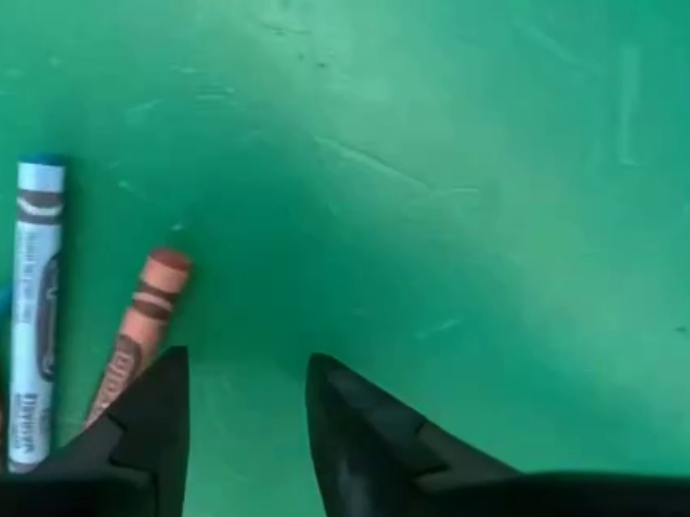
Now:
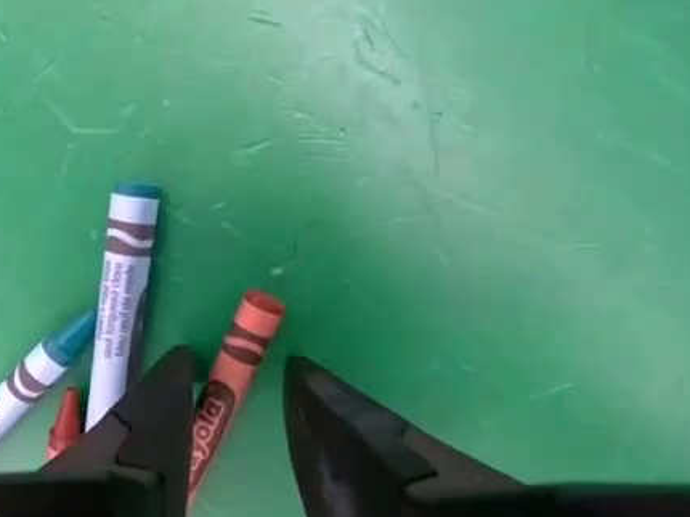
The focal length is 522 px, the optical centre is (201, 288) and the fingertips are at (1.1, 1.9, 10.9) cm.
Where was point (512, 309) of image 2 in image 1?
[399, 252]
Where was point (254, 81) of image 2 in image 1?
[143, 35]
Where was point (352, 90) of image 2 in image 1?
[239, 43]
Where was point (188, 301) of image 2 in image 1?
[94, 262]
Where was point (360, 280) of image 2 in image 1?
[257, 232]
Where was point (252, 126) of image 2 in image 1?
[143, 83]
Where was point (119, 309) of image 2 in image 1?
[21, 275]
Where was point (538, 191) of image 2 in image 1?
[416, 138]
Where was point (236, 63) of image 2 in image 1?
[124, 18]
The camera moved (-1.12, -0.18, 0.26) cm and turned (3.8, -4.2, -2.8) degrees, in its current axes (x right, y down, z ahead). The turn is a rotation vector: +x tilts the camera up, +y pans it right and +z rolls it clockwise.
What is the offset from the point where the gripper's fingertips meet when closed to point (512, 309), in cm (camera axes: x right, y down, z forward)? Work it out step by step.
In image 1: (399, 252)
Lens distortion: small
Corrected for the turn = (399, 252) rotated by (-3.8, 4.2, 2.8) degrees = (444, 297)
Disparity in x = 444 - 512 = -68 px
Pixels from centre = 444 - 201 = 243 px
Depth = (focal length * move right - pixels from centre * move ahead) / disparity = (522 * (-1.12) - 243 * 0.26) / (-68) = (-584.64 - 63.18) / (-68) = -647.82 / (-68) = 9.5 cm
Right of the camera = (x - centre x) * depth / focal length = (512 - 201) * 9.5 / 522 = 5.7 cm
Down from the camera = (y - centre y) * depth / focal length = (309 - 288) * 9.5 / 522 = 0.4 cm
From the fingertips = (right, down, depth) - fingertips = (5.7, 0.4, 9.5) - (1.1, 1.9, 10.9) = (4.6, -1.5, -1.4) cm
Between the fingers? no
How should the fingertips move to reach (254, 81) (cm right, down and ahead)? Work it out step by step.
In image 1: (143, 35)
Lens distortion: small
Corrected for the turn = (143, 35) rotated by (-3.8, 4.2, 2.8) degrees = (194, 76)
Disparity in x = 194 - 254 = -60 px
Pixels from centre = 194 - 201 = -7 px
Depth = (focal length * move right - pixels from centre * move ahead) / disparity = (522 * (-1.12) - (-7) * 0.26) / (-60) = (-584.64 - (-1.82)) / (-60) = -582.82 / (-60) = 9.7 cm
Right of the camera = (x - centre x) * depth / focal length = (254 - 201) * 9.7 / 522 = 1.0 cm
Down from the camera = (y - centre y) * depth / focal length = (81 - 288) * 9.7 / 522 = -3.8 cm
From the fingertips = (right, down, depth) - fingertips = (1.0, -3.8, 9.7) - (1.1, 1.9, 10.9) = (-0.1, -5.7, -1.2) cm
Between the fingers? no
